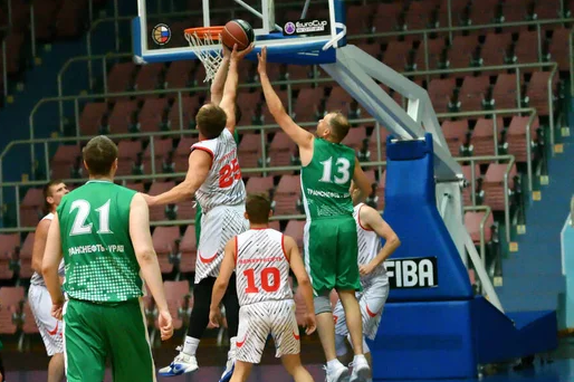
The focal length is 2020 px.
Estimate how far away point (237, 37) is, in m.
14.421
